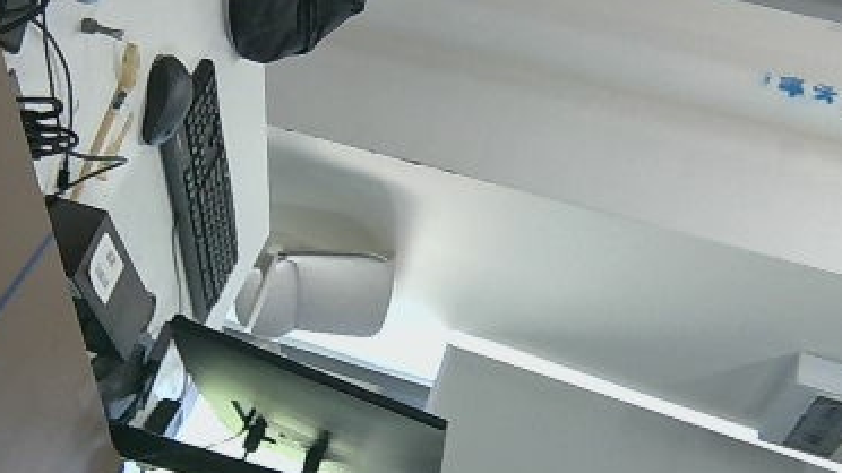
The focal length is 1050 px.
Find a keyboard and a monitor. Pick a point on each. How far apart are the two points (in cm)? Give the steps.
Keyboard: at (193, 155), depth ≈ 141.8 cm
Monitor: at (356, 435), depth ≈ 117.4 cm
Gap across the image ≈ 40.2 cm
Depth gap = 141.8 − 117.4 = 24.4 cm
Distance = √(gap across the image² + depth gap²) = √(40.2² + 24.4²) = 47.0 cm
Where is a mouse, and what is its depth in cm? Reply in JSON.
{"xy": [168, 80], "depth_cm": 122.8}
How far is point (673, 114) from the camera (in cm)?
254.8
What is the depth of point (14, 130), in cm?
78.7
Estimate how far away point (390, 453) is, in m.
1.187
